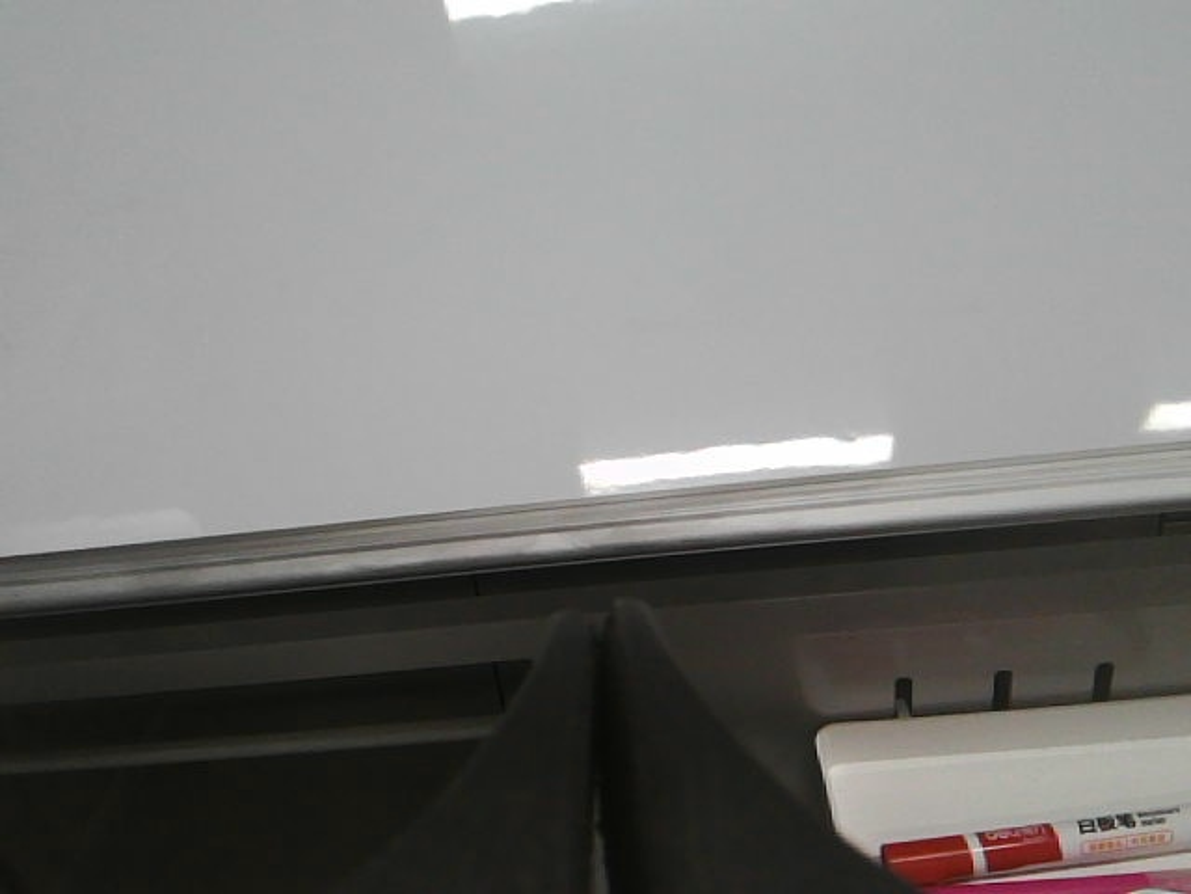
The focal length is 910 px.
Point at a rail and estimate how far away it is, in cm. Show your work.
Position in the image: (596, 524)
Opposite edges: (592, 499), (597, 557)
Size in pixels = sqrt((597 - 592)^2 + (557 - 499)^2) = 58 px
Real size ≈ 1.9 cm
Distance from the camera = focal length * real size / size in pixels = 910 * 1.9 / 58 = 29.8 cm
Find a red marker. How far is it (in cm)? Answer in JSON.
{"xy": [1020, 852], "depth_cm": 33.6}
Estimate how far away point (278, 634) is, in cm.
33.1
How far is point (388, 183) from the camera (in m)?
0.32
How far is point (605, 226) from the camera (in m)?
0.31
